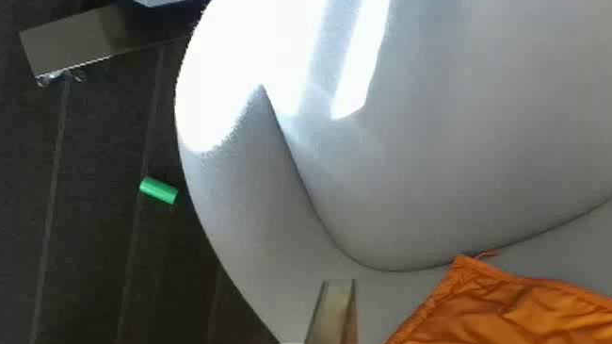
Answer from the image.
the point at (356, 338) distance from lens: 14.7 cm
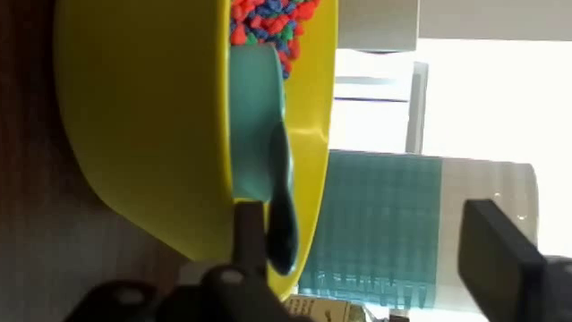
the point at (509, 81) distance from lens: 168.5 cm
